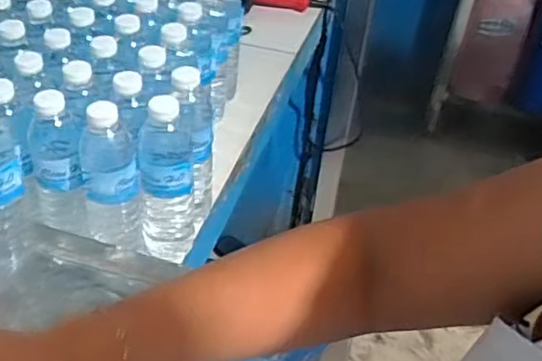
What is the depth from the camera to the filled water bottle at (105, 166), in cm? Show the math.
Opposite edges: (101, 99), (119, 248)
Actual span across the line of sight ≈ 16.6 cm
Span in the image = √((119 - 101)² + (248 - 99)²) = 150 px
Focal length ≈ 630 px
Depth = focal length · actual span / span in the image = 630 · 16.6 / 150 = 69.7 cm
